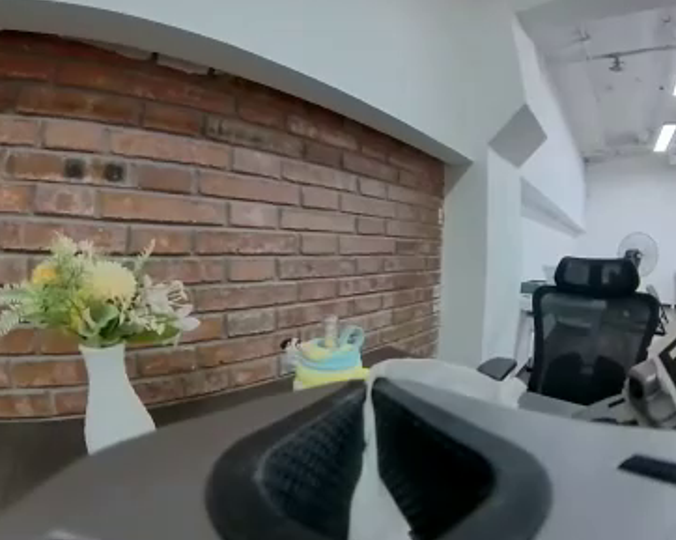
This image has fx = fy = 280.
**Determine whether the point at [210, 266] or the point at [406, 14] is closer to the camera. Answer in a sentence.**
Between the point at [210, 266] and the point at [406, 14], the one closer to the camera is the point at [210, 266].

**Distance of the point at [146, 150] from the lens (centimetres)? Answer in a sentence.**
The point at [146, 150] lies at roughly 45.7 centimetres from the camera.

**Is the point at [486, 245] at less than 40 centimetres from the camera? Reply YES or NO.**
NO

**Is the point at [245, 204] or the point at [154, 195] the nearer one? Answer in a sentence.**
Comparing the point at [245, 204] and the point at [154, 195], the smaller distance from the camera belongs to the point at [154, 195].

**From the camera, how far is the point at [241, 34] (centimetres)? Answer in a sentence.**
Along the camera's viewing axis, the point at [241, 34] is 40.6 centimetres out.

